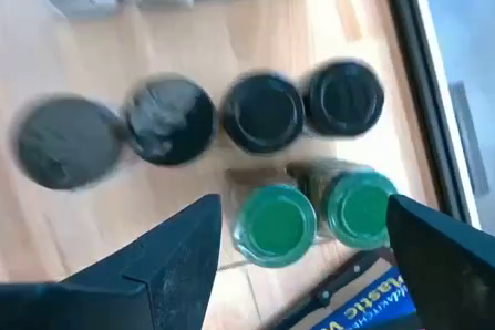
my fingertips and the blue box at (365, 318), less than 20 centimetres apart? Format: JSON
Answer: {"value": false}
